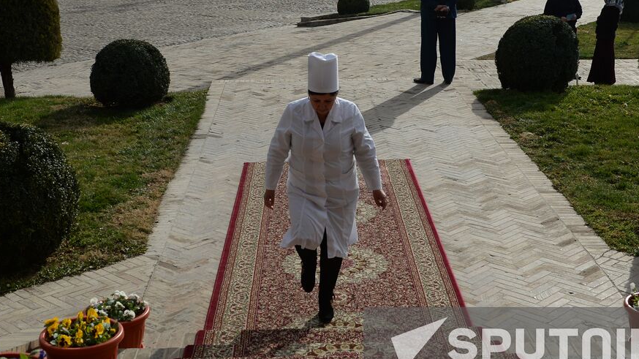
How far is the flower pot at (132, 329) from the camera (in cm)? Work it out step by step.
Endpoints: (147, 304), (138, 348)
Actual span ≈ 26.0 cm
Apparent span = √((147 - 138)² + (348 - 304)²) = 45 px
Focal length ≈ 860 px
Distance = focal length × actual span / apparent span = 860 × 26.0 / 45 = 496.9 cm
